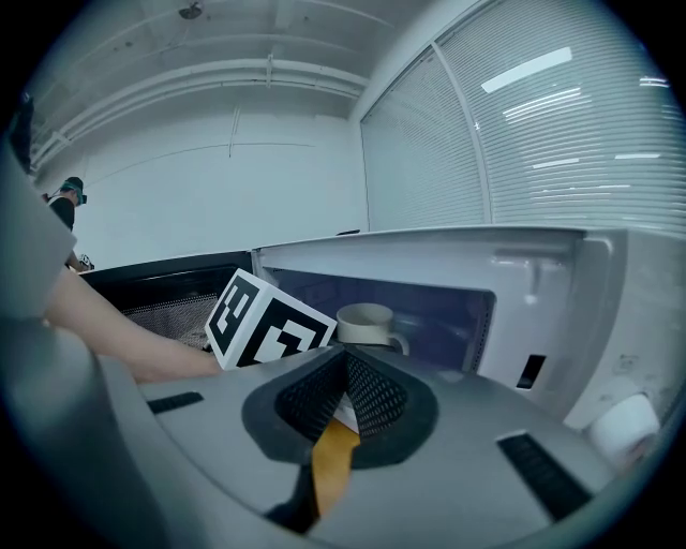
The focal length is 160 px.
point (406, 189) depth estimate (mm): 1118
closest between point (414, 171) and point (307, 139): point (414, 171)
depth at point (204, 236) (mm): 1326
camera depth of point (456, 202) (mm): 775
